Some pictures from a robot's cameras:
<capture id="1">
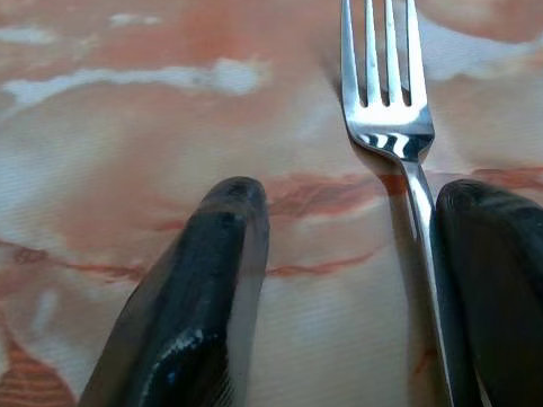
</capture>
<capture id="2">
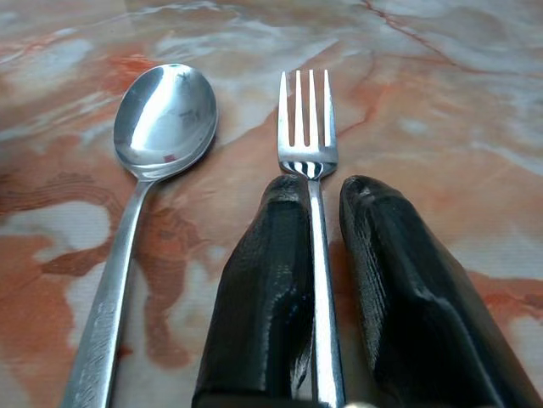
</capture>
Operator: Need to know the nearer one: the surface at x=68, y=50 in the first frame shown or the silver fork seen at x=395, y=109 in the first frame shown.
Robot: the silver fork seen at x=395, y=109 in the first frame shown
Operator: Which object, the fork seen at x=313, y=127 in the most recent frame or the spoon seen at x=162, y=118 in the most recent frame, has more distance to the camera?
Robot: the fork
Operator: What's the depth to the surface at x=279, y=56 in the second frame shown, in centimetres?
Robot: 19.9 cm
